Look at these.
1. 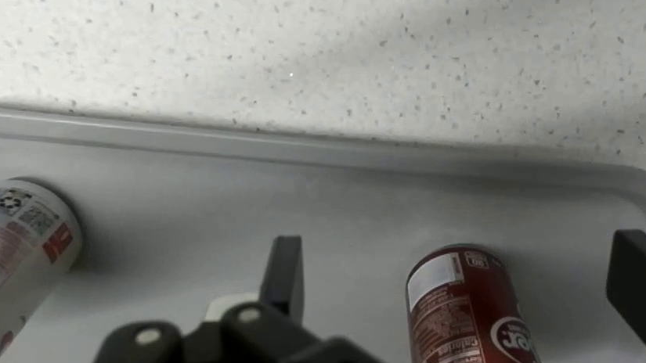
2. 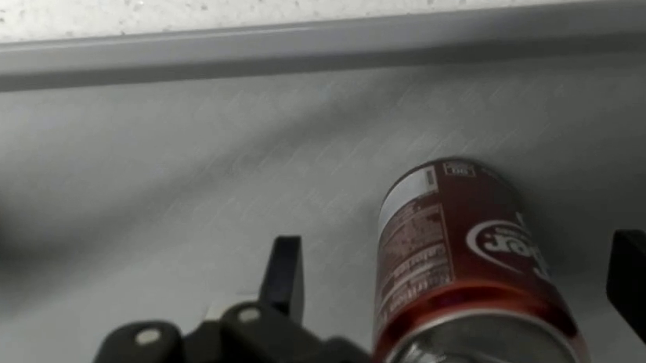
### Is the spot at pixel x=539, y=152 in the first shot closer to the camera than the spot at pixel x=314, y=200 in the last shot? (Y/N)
N

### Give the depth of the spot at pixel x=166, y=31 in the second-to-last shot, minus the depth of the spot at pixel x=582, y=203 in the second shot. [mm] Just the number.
37

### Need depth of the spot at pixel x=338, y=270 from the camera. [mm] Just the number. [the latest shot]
253

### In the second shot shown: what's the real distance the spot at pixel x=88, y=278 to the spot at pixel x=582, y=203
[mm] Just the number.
221

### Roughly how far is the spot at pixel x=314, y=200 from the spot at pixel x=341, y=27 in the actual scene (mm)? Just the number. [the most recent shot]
75

